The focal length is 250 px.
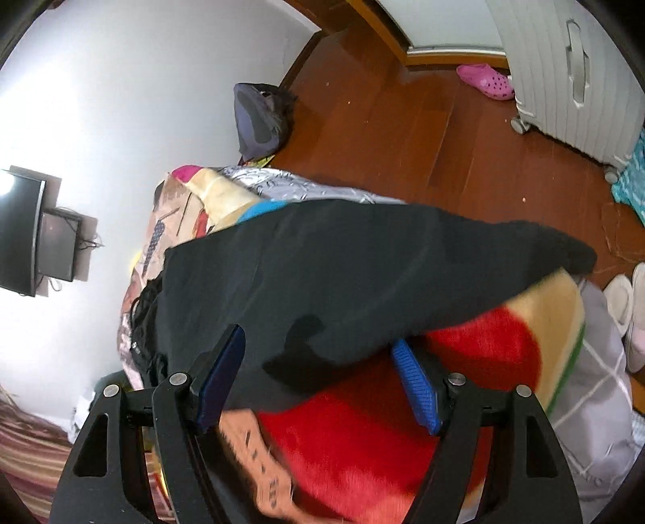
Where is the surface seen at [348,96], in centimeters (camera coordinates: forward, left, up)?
(99.3, -16.5, 83.0)

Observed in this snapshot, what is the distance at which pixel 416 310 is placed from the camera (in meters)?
0.10

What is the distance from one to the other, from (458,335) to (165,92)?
5.429ft

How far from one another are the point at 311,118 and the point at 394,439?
4.488ft

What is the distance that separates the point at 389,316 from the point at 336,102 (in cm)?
125.7

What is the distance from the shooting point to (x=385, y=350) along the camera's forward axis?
0.12 m

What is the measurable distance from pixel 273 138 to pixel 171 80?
0.77m

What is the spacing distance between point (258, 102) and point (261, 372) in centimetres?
136.4

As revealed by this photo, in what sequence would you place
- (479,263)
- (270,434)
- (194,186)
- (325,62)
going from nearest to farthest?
1. (479,263)
2. (270,434)
3. (194,186)
4. (325,62)

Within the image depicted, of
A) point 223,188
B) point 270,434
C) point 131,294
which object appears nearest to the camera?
point 270,434

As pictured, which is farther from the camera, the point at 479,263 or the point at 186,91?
the point at 186,91

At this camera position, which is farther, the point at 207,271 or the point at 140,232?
the point at 140,232

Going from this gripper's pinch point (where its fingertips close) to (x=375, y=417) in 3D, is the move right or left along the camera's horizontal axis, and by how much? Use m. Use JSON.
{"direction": "right", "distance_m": 0.029}

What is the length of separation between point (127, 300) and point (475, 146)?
1299 mm

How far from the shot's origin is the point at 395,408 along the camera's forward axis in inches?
3.96

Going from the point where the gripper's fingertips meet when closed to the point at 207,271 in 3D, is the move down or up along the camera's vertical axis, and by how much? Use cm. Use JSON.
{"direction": "up", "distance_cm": 3.2}

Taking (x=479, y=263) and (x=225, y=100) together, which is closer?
(x=479, y=263)

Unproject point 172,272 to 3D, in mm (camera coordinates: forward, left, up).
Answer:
(240, 155, -5)

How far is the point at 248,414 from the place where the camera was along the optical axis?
146 mm

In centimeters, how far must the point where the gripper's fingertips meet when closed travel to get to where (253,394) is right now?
5.7

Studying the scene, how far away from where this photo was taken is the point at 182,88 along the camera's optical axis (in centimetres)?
103.1

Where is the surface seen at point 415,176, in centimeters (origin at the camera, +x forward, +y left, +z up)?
(70.4, -31.9, 28.7)

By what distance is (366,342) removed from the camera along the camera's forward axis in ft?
0.36

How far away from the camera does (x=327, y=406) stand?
11.8 centimetres

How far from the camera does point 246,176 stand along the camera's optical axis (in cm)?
61.6

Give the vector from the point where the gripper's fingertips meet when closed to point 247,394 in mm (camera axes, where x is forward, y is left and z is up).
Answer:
(9, 43, -44)

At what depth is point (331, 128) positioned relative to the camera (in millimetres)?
1024
